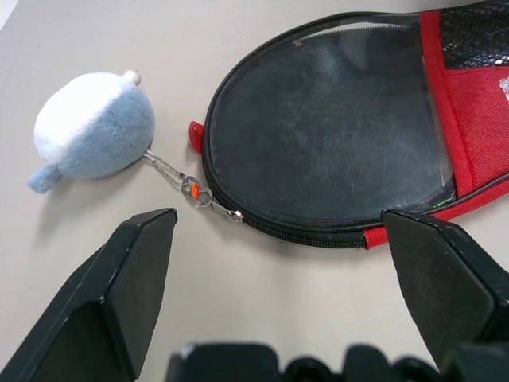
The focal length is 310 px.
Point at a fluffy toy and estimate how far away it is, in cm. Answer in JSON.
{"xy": [95, 127], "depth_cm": 18.9}
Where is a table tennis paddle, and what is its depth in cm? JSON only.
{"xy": [334, 135], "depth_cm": 19.4}
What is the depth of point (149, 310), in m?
0.076
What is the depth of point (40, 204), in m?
0.228
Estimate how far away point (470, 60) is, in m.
0.184
